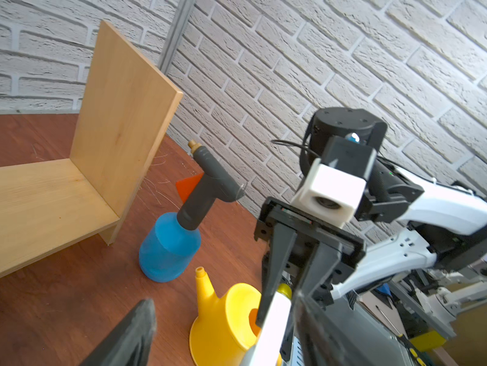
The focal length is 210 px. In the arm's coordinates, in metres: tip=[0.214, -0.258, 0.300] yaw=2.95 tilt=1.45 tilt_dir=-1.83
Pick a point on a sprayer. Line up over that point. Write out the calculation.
Sprayer: pixel (169, 246)
Going straight down, the gripper lands: below the picture
Offset right in the picture ≈ 0.007 m
Offset up in the picture ≈ 0.180 m
Picture right, in the arm's axes = (cos(yaw), sin(yaw)) = (cos(2.95), sin(2.95)) = (-0.982, 0.190)
Picture up, in the arm's axes = (-sin(yaw), cos(yaw)) = (-0.190, -0.982)
Move = offset right × picture right + offset up × picture up = 0.007 × (-0.982, 0.190) + 0.180 × (-0.190, -0.982) = (-0.041, -0.175) m
Goal = tip + move = (0.214, -0.258) + (-0.041, -0.175) = (0.173, -0.433) m
Length of the move = √((-0.041)² + (-0.175)²) = 0.180 m
Lined up to begin with (within 0.02 m)? 0.180 ≥ 0.02, so no
